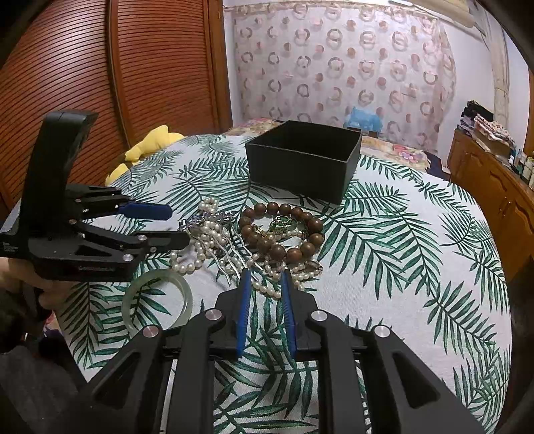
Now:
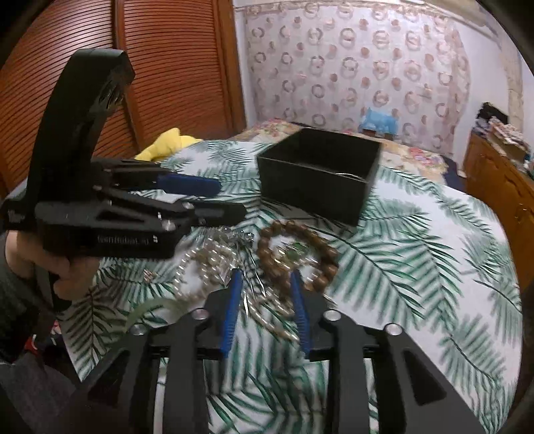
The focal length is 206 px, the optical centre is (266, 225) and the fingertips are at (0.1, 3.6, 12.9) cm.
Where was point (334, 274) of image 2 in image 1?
[319, 243]
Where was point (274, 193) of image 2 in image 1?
[261, 178]
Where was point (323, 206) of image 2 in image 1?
[307, 188]
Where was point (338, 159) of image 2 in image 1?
[321, 147]
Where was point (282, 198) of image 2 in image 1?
[270, 182]
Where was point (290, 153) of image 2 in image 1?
[277, 141]
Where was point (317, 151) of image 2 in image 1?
[302, 140]
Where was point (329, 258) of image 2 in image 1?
[315, 229]
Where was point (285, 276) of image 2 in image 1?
[274, 243]
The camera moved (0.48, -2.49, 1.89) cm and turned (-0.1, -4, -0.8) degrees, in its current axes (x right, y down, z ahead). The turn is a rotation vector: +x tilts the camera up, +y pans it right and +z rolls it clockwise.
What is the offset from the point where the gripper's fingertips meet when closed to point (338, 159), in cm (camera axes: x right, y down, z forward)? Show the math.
Match in image 1: (321, 147)
Lens distortion: small
Corrected for the turn = (321, 147) rotated by (0.1, 4, 0.8) degrees = (338, 146)
Disparity in y = 146 - 159 = -13 px
Pixels from centre = 146 - 225 = -79 px
Depth = (focal length * move down - pixels from centre * move ahead) / disparity = (206 * (-2.49) - (-79) * 1.89) / (-13) = (-512.94 - (-149.31)) / (-13) = -363.63 / (-13) = 28.0 cm
Right of the camera ~ 10.6 cm
Down from the camera ~ -9.7 cm
Offset = (right, down, depth) - fingertips = (10.6, -9.7, 28.0) - (0.1, 3.6, 12.9) = (10.5, -13.3, 15.1) cm
Between the fingers? no
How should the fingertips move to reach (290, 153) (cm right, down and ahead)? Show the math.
Match in image 1: (277, 141)
Lens distortion: too large to triangulate
Depth ~ 28.5 cm
Right of the camera ~ 3.6 cm
Down from the camera ~ -10.4 cm
Offset = (right, down, depth) - fingertips = (3.6, -10.4, 28.5) - (0.1, 3.6, 12.9) = (3.5, -14.0, 15.6) cm
Between the fingers? no
